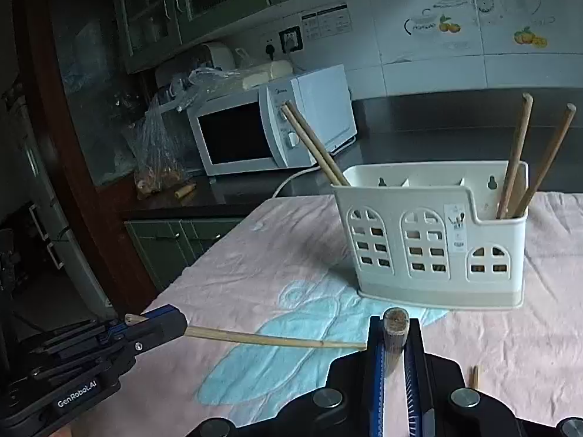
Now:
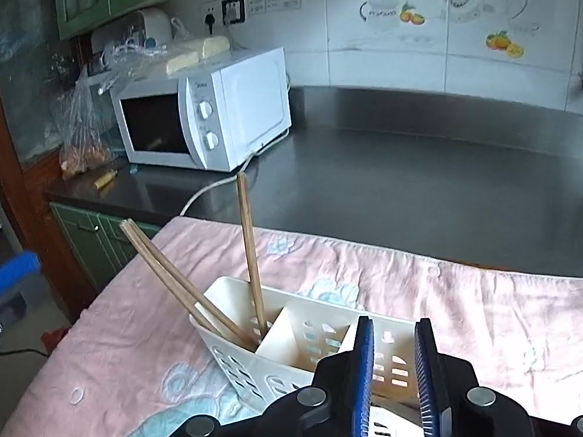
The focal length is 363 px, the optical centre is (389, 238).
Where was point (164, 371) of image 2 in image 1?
[280, 289]
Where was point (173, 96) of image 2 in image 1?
[254, 104]
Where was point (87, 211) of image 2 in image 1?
[168, 220]
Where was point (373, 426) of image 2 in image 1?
[492, 255]
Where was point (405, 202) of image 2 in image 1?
hidden
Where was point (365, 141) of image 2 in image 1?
[426, 136]
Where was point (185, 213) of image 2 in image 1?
[277, 195]
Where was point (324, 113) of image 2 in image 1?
[383, 121]
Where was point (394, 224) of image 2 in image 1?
hidden
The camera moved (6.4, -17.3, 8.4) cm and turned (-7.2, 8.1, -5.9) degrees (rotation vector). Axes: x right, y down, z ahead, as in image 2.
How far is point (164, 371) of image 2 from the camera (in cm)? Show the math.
Same point in image 1: (280, 289)
Lens distortion: too large to triangulate
Depth by eye ≈ 36.5 cm
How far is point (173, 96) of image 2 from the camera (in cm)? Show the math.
Same point in image 1: (254, 104)
Lens distortion: too large to triangulate
Depth by eye ≈ 68.8 cm
